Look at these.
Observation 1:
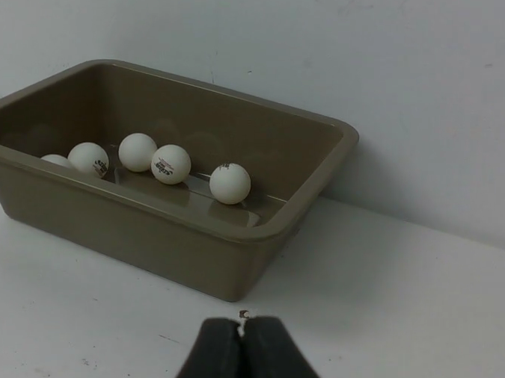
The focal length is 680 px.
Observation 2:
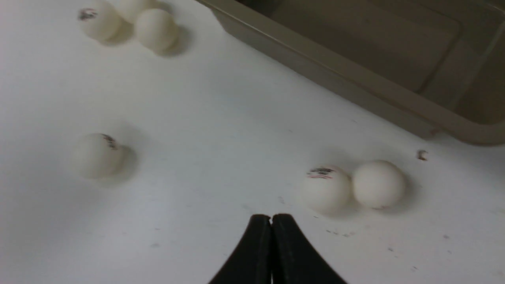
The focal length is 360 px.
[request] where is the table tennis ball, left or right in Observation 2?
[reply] Right.
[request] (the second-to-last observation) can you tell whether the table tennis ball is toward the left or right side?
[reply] Left.
